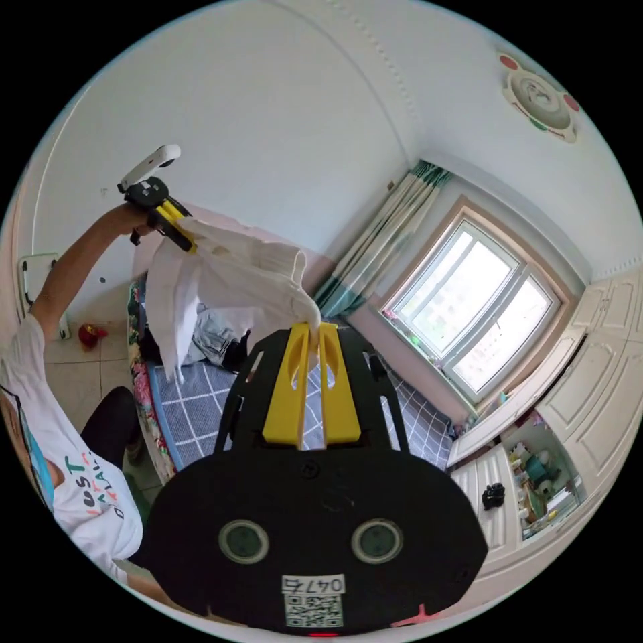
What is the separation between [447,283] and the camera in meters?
2.12

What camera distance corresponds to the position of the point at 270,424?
6.2 centimetres

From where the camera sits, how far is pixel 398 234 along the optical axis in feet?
6.67

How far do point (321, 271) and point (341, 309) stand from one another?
553 millimetres

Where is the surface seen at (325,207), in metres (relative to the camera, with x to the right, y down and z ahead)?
(0.020, -1.194, 1.702)

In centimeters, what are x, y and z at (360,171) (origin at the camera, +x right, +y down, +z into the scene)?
(38.6, -161.0, 156.8)

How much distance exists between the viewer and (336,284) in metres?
2.33

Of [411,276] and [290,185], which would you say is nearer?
[290,185]

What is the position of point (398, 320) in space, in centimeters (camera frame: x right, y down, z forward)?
(97.1, -6.9, 235.2)

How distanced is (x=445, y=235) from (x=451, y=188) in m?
0.67

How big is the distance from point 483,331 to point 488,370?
494 mm

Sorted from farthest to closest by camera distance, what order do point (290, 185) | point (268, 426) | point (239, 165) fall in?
1. point (290, 185)
2. point (239, 165)
3. point (268, 426)

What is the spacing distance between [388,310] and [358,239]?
100.6 cm

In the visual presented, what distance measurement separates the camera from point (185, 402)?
74.1 centimetres

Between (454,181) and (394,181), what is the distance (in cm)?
83.1

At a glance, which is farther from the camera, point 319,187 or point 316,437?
point 319,187

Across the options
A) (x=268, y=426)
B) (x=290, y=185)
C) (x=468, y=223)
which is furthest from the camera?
(x=468, y=223)

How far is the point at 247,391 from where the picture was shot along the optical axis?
2.89 inches

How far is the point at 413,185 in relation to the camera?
184.9 centimetres

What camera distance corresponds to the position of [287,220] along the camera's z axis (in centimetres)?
157.6

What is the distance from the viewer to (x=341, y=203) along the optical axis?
1.76 metres

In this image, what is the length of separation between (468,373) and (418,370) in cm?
67.7
